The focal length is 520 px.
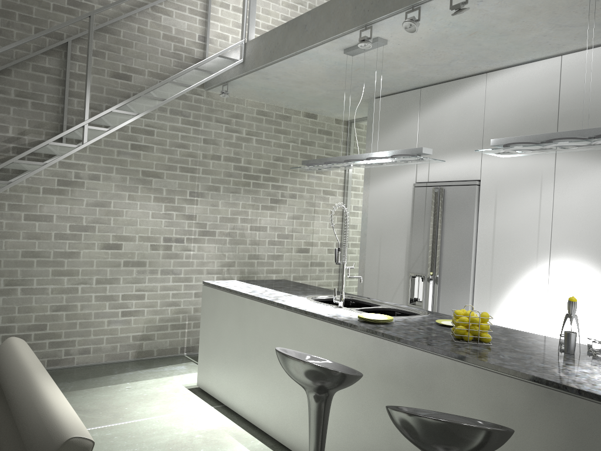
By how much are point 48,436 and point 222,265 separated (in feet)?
13.4

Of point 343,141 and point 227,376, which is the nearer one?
point 227,376

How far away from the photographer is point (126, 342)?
5472 millimetres

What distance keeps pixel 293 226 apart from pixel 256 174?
0.85 m

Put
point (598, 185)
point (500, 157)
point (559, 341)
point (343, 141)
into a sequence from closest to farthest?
1. point (559, 341)
2. point (598, 185)
3. point (500, 157)
4. point (343, 141)

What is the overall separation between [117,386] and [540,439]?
12.2ft

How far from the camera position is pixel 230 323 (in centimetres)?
428

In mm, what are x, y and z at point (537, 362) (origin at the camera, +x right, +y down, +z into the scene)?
(1086, 627, 2381)

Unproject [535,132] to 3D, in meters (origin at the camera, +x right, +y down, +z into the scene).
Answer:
(1.90, -0.75, 4.22)

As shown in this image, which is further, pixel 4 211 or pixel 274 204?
pixel 274 204

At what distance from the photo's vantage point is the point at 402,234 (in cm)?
534

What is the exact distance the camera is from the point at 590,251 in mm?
3824

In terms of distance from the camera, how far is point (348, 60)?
14.9ft

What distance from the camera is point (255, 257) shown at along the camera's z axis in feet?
20.8

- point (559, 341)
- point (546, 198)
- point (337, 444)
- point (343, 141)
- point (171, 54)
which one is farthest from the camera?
point (343, 141)

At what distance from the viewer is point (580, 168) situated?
3.91 metres

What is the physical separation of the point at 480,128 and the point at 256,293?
8.06ft

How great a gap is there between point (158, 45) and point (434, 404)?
464 cm

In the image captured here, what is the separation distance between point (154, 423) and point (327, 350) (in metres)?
1.57

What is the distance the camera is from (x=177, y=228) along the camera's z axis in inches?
227

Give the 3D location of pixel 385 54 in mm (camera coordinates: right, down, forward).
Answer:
(708, -1424, 4347)

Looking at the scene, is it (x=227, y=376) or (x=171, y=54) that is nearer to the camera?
(x=227, y=376)

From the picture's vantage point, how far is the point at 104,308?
5.33 m
